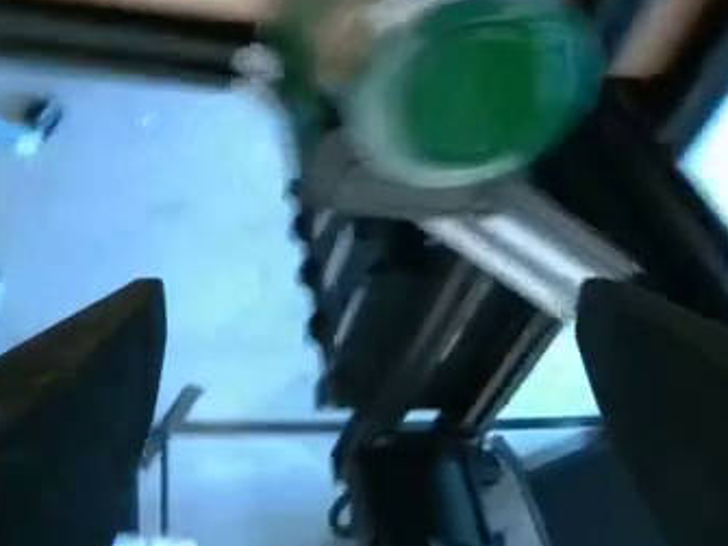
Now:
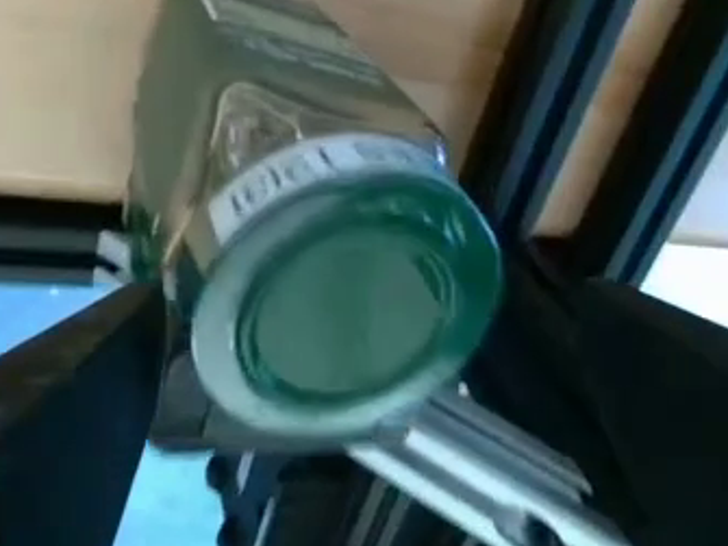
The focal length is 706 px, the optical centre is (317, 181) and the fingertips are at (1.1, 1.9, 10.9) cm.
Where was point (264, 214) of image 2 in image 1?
[412, 18]
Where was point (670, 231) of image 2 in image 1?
out of view
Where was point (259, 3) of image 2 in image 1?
out of view
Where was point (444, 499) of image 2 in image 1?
[517, 264]
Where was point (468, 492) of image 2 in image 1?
[538, 268]
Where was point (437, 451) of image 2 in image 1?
[517, 235]
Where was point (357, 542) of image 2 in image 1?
[424, 337]
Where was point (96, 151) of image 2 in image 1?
out of view
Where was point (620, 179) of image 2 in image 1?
[708, 28]
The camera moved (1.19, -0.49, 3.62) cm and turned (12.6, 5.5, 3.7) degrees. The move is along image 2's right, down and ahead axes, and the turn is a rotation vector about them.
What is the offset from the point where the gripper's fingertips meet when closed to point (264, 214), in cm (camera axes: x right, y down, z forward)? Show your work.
Match in image 1: (412, 18)
Lens distortion: small
Corrected for the turn = (412, 18) rotated by (-12.6, -5.5, -3.7) degrees = (336, 173)
Disparity in x = 336 - 264 = 72 px
Pixels from centre = 336 - 317 = 19 px
Depth = (focal length * move right - pixels from centre * move ahead) / disparity = (706 * 1.19 - 19 * 3.62) / 72 = (840.14 - 68.78) / 72 = 771.36 / 72 = 10.7 cm
Right of the camera = (x - centre x) * depth / focal length = (264 - 317) * 10.7 / 706 = -0.8 cm
Down from the camera = (y - centre y) * depth / focal length = (214 - 181) * 10.7 / 706 = 0.5 cm
From the fingertips = (right, down, depth) - fingertips = (-0.8, 0.5, 10.7) - (1.1, 1.9, 10.9) = (-1.9, -1.4, -0.2) cm
Would the fingertips close on that exact spot? maybe
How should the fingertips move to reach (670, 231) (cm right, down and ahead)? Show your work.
Match in image 1: out of view, so can't triangulate
Depth ~ 24.0 cm
Right of the camera = (x - centre x) * depth / focal length = (670 - 317) * 24.0 / 706 = 12.0 cm
Down from the camera = (y - centre y) * depth / focal length = (231 - 181) * 24.0 / 706 = 1.7 cm
From the fingertips = (right, down, depth) - fingertips = (12.0, 1.7, 24.0) - (1.1, 1.9, 10.9) = (10.9, -0.2, 13.1) cm
Would the fingertips close on that exact spot? no
